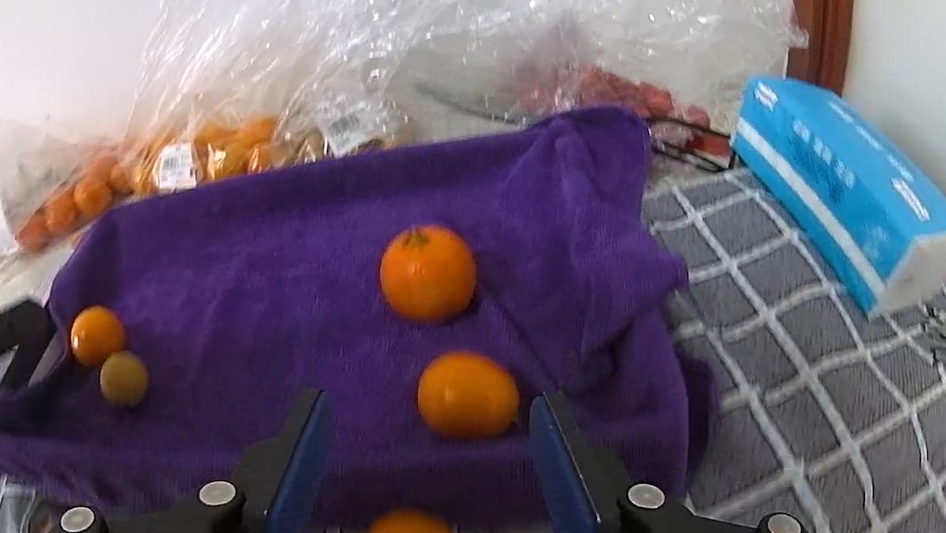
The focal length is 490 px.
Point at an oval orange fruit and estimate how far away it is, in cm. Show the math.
Pixel: (467, 395)
Edge pixels: (417, 395), (520, 395)
Apparent span = 520 - 417 = 103 px
Actual span ≈ 3.6 cm
Distance from the camera = focal length · actual span / apparent span = 490 · 3.6 / 103 = 17.1 cm
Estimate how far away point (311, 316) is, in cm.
23.8
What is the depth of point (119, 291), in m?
0.280
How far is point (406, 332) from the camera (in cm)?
21.9
